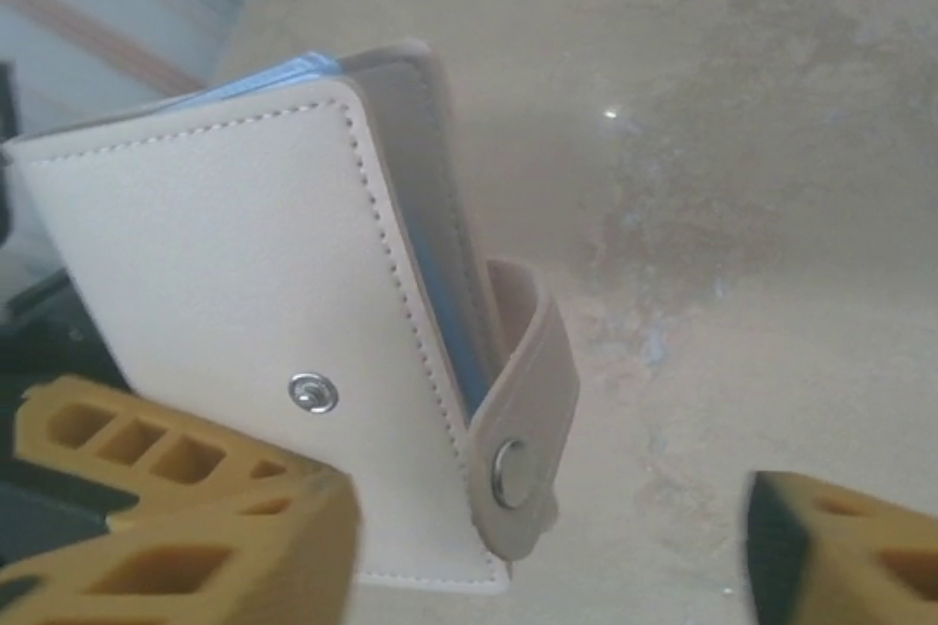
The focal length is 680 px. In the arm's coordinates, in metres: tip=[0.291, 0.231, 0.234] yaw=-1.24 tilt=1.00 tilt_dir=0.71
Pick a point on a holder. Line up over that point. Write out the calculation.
Holder: pixel (244, 283)
Going straight down, the gripper lands at: (837, 550)
Error right in the image ≈ -0.048 m
Error up in the image ≈ 0.036 m
Image right, in the arm's axes = (cos(yaw), sin(yaw)) = (cos(-1.24), sin(-1.24)) = (0.325, -0.946)
Image up, in the arm's axes = (-sin(yaw), cos(yaw)) = (0.946, 0.325)
Move = error right × image right + error up × image up = -0.048 × (0.325, -0.946) + 0.036 × (0.946, 0.325) = (0.018, 0.057) m
Target = tip + move = (0.291, 0.231) + (0.018, 0.057) = (0.309, 0.288) m
Length of the move = √(0.018² + 0.057²) = 0.060 m
Lined up before the move (within 0.02 m)? 0.060 ≥ 0.02, so no
